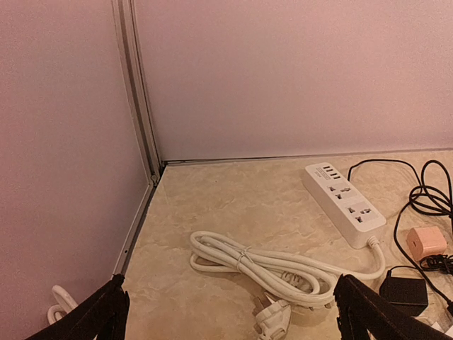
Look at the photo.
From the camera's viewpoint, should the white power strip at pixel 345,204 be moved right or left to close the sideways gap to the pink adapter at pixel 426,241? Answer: right
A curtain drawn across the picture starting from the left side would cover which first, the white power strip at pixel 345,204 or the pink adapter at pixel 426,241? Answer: the white power strip
